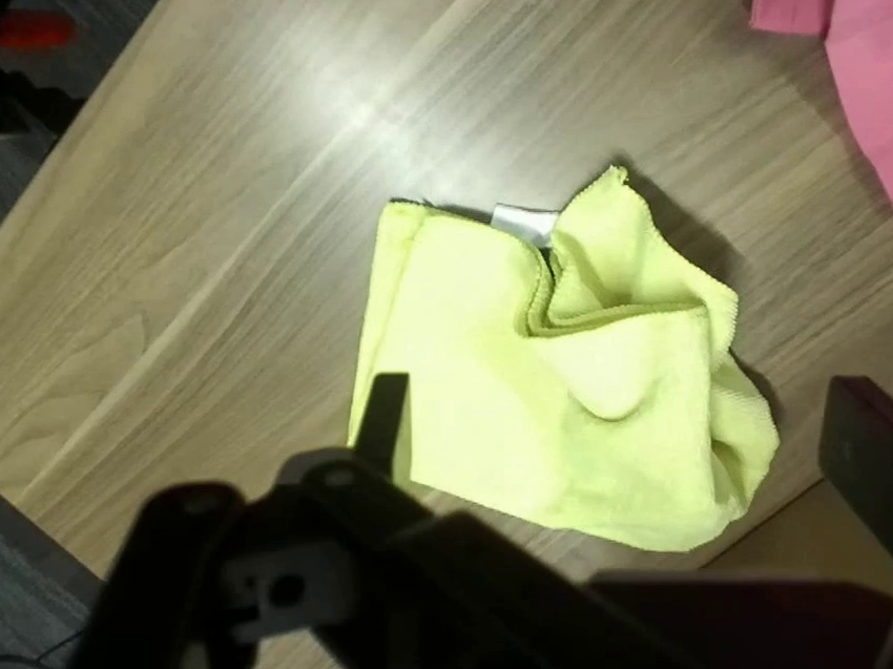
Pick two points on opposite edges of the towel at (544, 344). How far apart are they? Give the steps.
Physical span ≈ 19.7 cm
Edges: (365, 316), (746, 376)
Span in the image = √((746 − 365)² + (376 − 316)²) = 386 px
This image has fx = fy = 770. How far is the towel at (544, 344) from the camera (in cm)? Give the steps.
Distance = focal length × physical span / span in the image = 770 × 19.7 / 386 = 39.3 cm
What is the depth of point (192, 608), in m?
0.088
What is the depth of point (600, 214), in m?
0.366
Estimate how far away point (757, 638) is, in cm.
8.6
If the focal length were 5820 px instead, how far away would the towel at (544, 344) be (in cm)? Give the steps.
Distance = focal length × physical span / span in the image = 5820 × 19.7 / 386 = 297.0 cm
